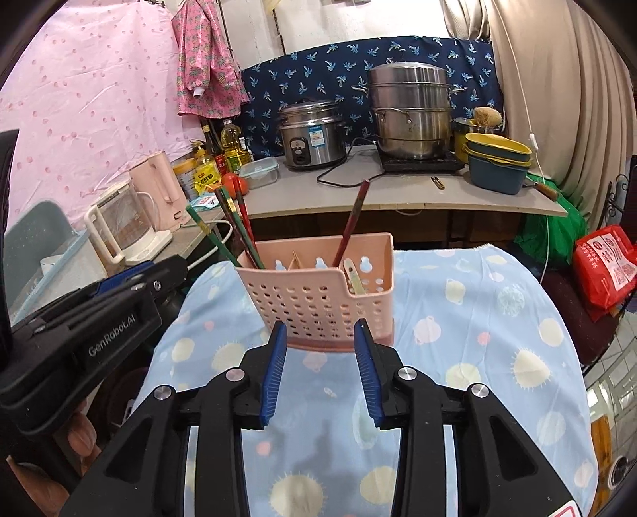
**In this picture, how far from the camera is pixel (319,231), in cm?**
81.1 cm

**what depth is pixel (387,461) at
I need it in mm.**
201 mm

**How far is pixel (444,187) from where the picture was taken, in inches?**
24.5 in

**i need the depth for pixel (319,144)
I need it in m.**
0.807 m

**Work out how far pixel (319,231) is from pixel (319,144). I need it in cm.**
32.2 cm

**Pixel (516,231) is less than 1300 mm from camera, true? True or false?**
true

